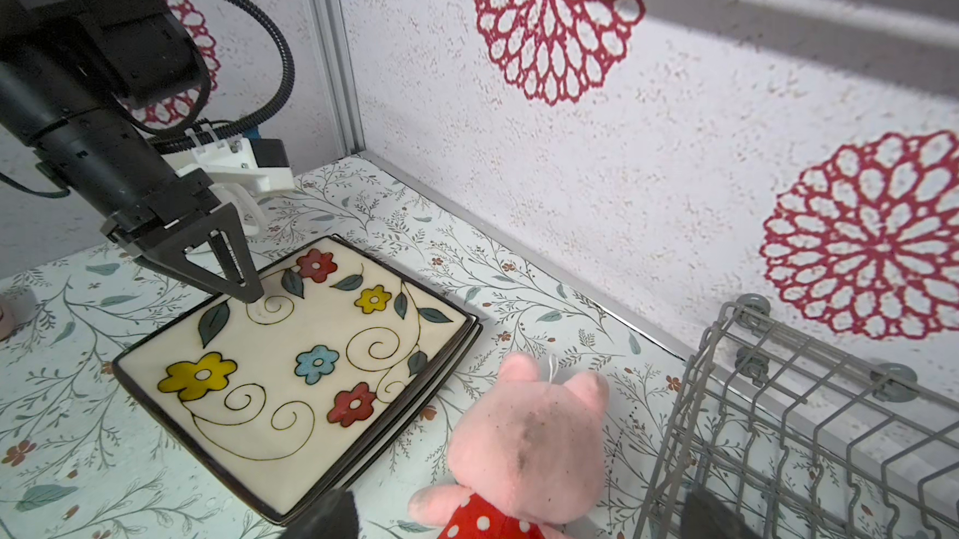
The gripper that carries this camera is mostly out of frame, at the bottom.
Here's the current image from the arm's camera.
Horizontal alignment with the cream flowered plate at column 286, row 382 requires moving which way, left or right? Left.
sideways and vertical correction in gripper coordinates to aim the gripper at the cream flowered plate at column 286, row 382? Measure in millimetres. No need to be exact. Left 194 millimeters, then down 108 millimeters.
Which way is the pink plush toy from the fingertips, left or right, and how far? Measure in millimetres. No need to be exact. Right 6 millimeters.
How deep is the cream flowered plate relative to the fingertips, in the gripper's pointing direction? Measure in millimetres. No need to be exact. 187 millimeters.
